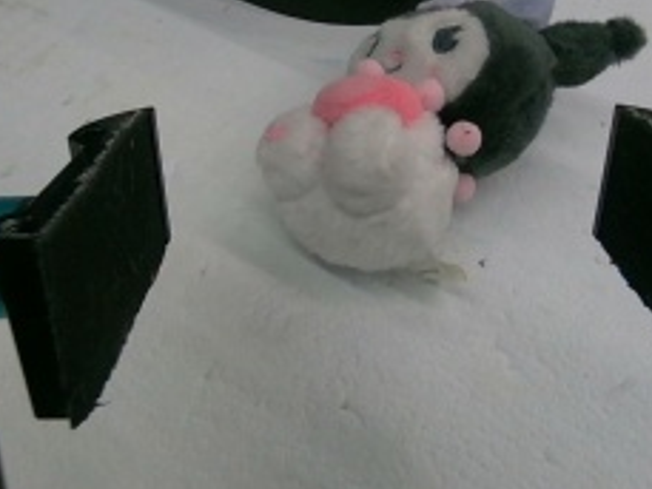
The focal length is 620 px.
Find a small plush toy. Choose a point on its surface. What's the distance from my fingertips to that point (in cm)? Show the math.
Where the fingertips would meet: pixel (381, 214), depth ≈ 11.2 cm
Small plush toy: pixel (360, 172), depth ≈ 15.2 cm
Forward = object depth - fingertip depth = 15.2 - 11.2 = 4.0 cm
Right of the fingertips ≈ -0.2 cm
Down from the fingertips ≈ -0.8 cm
Straight-line distance = sqrt(forward^2 + right^2 + down^2) = sqrt(4.0^2 + (-0.2)^2 + (-0.8)^2) = 4.1 cm
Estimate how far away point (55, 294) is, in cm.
7.1
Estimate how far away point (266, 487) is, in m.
0.15
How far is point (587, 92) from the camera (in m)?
0.25
